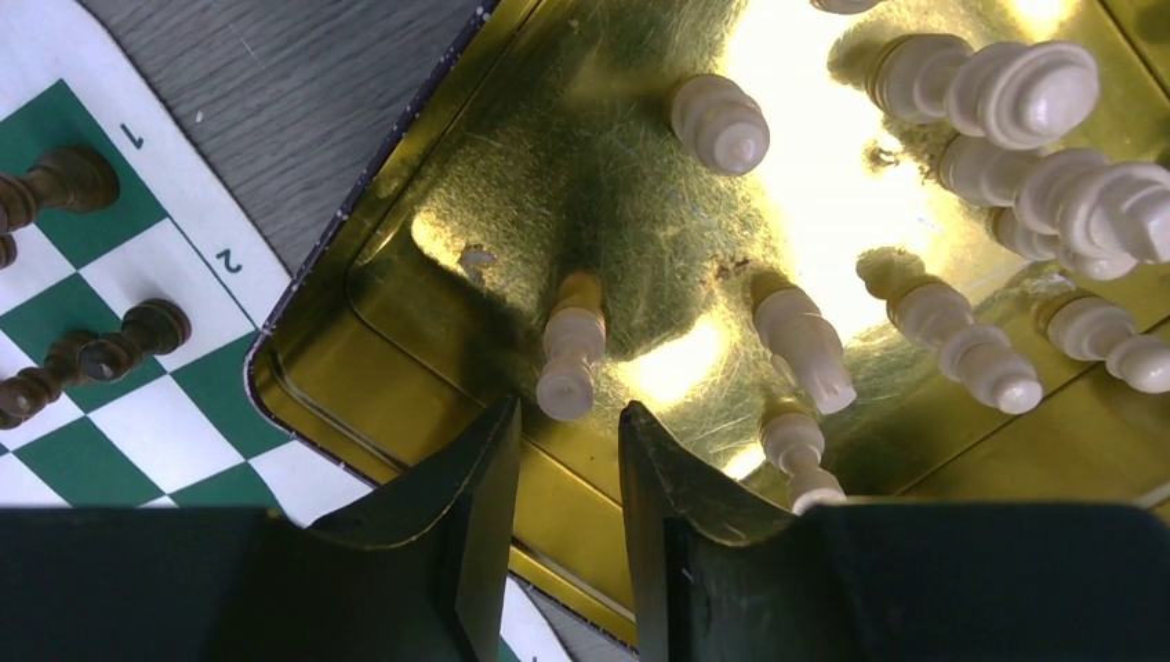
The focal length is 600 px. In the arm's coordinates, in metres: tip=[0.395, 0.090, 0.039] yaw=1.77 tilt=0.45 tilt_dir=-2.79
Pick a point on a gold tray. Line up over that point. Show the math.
Gold tray: at (621, 179)
Where the gripper would land: (565, 410)
Offset right in the image ≈ 0.013 m
Offset up in the image ≈ 0.054 m
Image right, in the arm's axes = (cos(yaw), sin(yaw)) = (cos(1.77), sin(1.77)) = (-0.198, 0.980)
Image up, in the arm's axes = (-sin(yaw), cos(yaw)) = (-0.980, -0.198)
Move = offset right · image right + offset up · image up = 0.013 · (-0.198, 0.980) + 0.054 · (-0.980, -0.198) = (-0.055, 0.002) m
Target = tip + move = (0.395, 0.090) + (-0.055, 0.002) = (0.340, 0.092) m
Distance to move = √((-0.055)² + 0.002²) = 0.055 m
Lined up before moving (within 0.02 m)? 0.055 ≥ 0.02, so no
